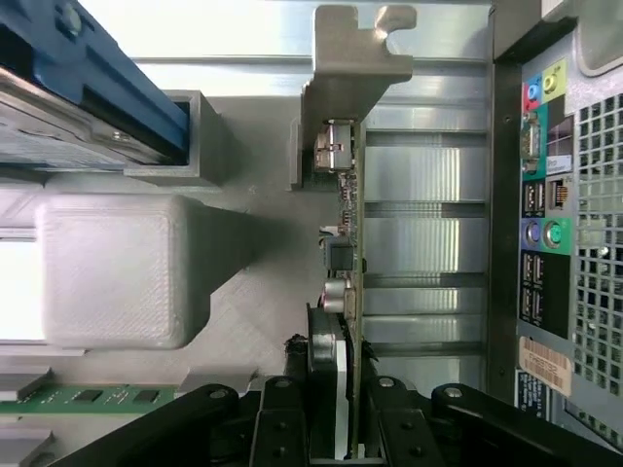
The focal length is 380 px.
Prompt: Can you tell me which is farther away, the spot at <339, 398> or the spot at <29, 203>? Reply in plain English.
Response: Given the spot at <339, 398> and the spot at <29, 203>, the farther one from the lens is the spot at <29, 203>.

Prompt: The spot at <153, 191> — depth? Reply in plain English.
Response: From the lens, the spot at <153, 191> is about 0.203 m away.

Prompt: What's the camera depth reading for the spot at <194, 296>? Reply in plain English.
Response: The photo places the spot at <194, 296> at a depth of 0.070 m.

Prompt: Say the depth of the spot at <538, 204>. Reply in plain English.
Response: The spot at <538, 204> has a depth from the camera of 0.182 m.

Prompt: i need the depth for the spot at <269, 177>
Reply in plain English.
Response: The depth of the spot at <269, 177> is 0.206 m.

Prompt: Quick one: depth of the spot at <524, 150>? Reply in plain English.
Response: The camera is separated from the spot at <524, 150> by 0.188 m.

